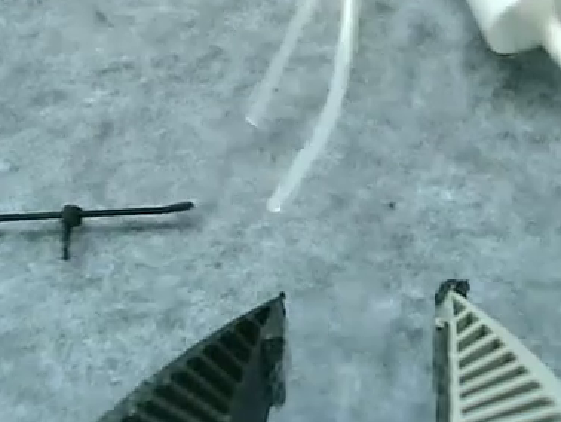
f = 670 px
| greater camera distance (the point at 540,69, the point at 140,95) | the point at 140,95 |
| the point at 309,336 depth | 6 in |
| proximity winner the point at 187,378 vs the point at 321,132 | the point at 187,378 |
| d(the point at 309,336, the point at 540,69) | 3 in |
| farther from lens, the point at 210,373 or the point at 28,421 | the point at 28,421 |
